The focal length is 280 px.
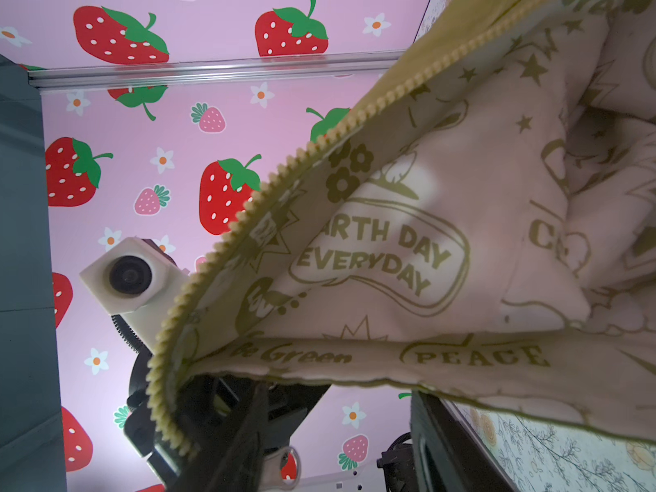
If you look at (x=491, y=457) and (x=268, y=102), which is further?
(x=268, y=102)

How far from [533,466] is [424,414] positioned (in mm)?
350

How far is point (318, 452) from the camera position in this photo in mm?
718

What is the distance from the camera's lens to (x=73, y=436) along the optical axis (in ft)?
2.420

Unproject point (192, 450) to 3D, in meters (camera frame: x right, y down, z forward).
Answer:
(-0.042, 0.059, 0.088)

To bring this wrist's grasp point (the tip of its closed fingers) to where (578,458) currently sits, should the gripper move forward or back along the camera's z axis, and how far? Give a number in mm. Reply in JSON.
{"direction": "forward", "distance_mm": 144}

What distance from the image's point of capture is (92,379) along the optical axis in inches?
29.06

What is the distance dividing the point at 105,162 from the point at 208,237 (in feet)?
1.063

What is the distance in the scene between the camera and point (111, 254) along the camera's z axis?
0.508 ft

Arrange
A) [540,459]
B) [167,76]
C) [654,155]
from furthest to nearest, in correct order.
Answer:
1. [167,76]
2. [540,459]
3. [654,155]

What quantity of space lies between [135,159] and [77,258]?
0.923ft

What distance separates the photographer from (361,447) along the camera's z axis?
2.348 feet

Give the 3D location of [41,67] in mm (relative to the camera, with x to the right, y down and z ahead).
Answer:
(-706, -414, 701)

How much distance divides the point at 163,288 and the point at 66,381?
0.863 m

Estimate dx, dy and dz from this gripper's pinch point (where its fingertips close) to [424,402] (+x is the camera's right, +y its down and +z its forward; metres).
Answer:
(0.025, -0.006, -0.015)

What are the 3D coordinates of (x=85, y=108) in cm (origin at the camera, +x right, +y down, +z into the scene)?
(-63.2, -33.7, 73.9)

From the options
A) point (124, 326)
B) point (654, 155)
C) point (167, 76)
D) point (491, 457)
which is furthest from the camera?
point (167, 76)

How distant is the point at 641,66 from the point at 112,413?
3.433 feet

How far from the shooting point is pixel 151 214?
0.733 m

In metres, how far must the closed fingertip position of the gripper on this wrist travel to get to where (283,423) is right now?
0.065

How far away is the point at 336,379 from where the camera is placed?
0.088 meters

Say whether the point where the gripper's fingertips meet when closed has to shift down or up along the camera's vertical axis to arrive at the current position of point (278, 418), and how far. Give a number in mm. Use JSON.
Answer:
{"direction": "down", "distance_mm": 32}

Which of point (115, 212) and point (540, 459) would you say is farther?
point (115, 212)

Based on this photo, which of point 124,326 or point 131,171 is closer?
point 124,326

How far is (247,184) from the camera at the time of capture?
0.726 metres

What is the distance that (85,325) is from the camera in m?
0.738

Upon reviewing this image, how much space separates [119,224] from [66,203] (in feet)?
0.486
